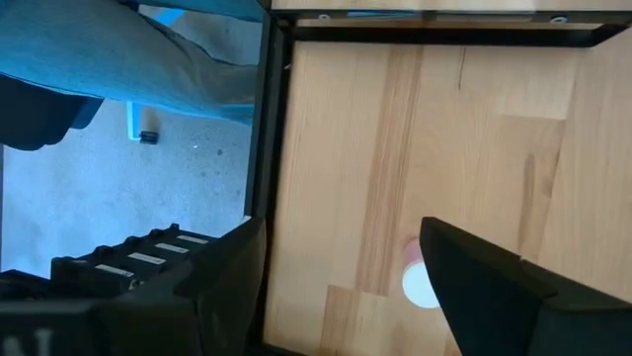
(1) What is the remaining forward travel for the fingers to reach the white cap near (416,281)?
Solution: 2.0 inches in the pointing direction.
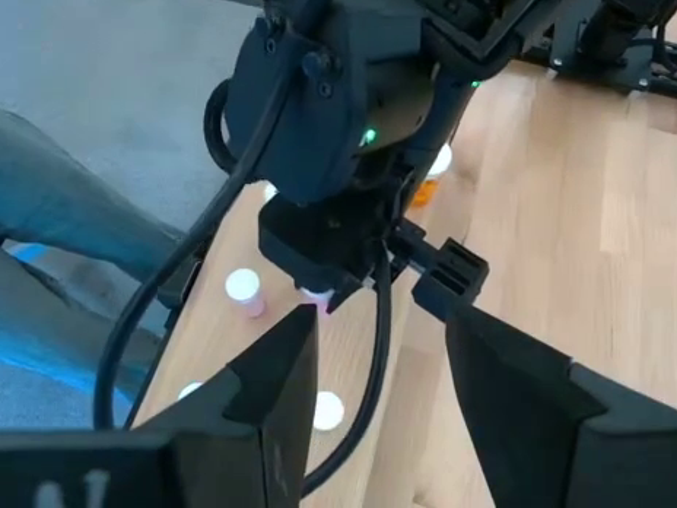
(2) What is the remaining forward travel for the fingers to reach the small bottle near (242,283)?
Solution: 9.6 inches in the pointing direction.
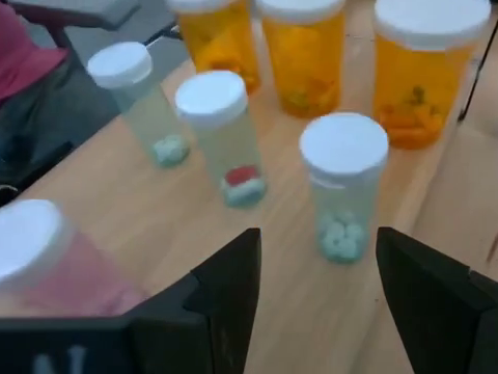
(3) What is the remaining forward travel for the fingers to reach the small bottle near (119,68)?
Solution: 2.2 inches in the pointing direction.
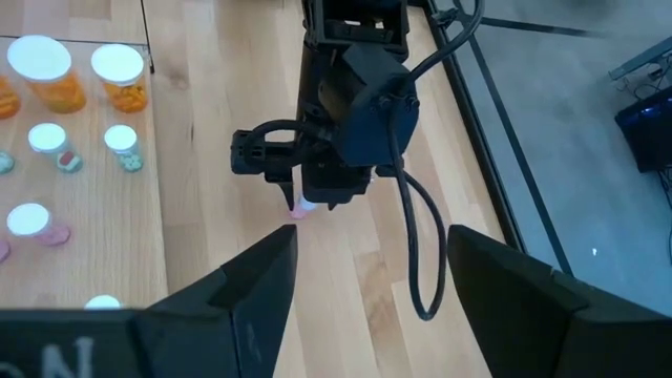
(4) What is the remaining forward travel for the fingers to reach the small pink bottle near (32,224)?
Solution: 5.8 inches in the pointing direction.
